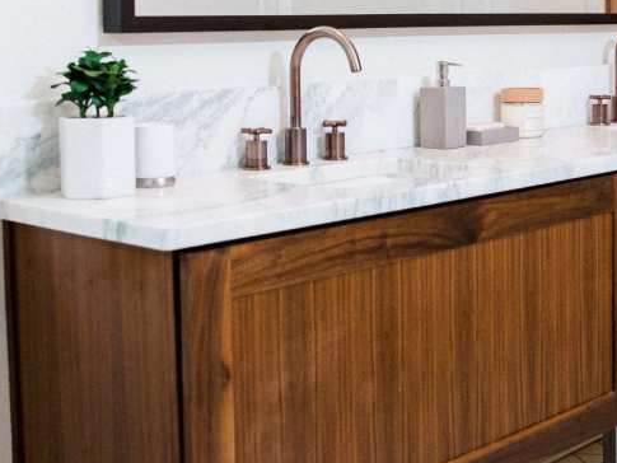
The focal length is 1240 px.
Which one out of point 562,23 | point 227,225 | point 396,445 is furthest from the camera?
point 562,23

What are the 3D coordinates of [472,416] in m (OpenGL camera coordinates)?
(0.27, -0.31, -2.08)

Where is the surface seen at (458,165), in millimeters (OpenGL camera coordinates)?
(265, 115, -2175)

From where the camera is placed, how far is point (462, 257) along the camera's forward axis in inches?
79.2

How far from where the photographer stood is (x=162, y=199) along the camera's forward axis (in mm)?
1901

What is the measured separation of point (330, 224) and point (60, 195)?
17.9 inches

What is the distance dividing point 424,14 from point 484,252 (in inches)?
28.9

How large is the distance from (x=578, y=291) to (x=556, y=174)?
242mm

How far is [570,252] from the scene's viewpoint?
2.24 meters

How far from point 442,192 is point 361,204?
183 mm

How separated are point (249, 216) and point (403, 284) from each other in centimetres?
34

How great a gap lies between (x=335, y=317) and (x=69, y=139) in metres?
0.48

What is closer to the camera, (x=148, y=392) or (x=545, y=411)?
(x=148, y=392)

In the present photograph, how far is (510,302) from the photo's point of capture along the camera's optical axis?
212cm

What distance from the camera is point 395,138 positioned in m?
2.53

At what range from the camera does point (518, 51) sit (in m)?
2.88

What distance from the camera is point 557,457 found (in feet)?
10.2

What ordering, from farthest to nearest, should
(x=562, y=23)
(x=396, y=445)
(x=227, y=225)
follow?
1. (x=562, y=23)
2. (x=396, y=445)
3. (x=227, y=225)

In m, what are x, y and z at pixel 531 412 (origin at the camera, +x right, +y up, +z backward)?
(0.40, -0.32, -2.20)

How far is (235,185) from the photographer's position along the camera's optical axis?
2.05m

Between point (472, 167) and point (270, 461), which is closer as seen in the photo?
point (270, 461)

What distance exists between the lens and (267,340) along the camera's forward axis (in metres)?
1.74

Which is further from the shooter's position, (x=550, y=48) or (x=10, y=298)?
(x=550, y=48)
